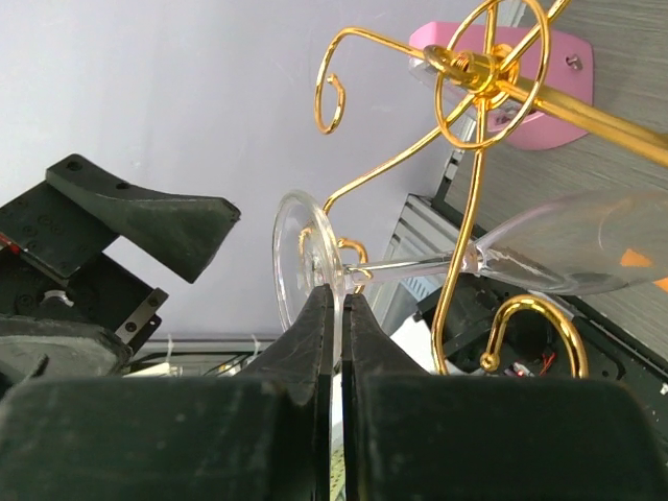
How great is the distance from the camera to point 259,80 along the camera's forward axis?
56.7cm

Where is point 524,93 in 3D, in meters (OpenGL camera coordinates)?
(0.070, 0.058, -0.163)

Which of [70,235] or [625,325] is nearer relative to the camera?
[70,235]

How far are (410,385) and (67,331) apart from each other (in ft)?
0.556

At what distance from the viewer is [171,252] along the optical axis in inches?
9.73

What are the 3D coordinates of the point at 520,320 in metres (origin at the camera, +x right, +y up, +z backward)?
(0.191, -0.072, -0.454)

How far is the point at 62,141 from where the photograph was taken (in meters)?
0.519

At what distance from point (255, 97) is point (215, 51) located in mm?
70

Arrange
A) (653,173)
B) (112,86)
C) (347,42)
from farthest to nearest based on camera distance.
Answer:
(347,42)
(112,86)
(653,173)

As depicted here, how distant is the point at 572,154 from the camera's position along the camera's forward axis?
18.88 inches

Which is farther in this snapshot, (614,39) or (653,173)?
(614,39)

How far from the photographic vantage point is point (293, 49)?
56.6cm

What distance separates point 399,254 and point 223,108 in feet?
1.161

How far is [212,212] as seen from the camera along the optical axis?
219 millimetres

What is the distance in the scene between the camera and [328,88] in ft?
1.983

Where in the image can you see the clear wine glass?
(582,243)

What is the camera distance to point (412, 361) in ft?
0.289

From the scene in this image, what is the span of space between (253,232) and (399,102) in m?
0.284
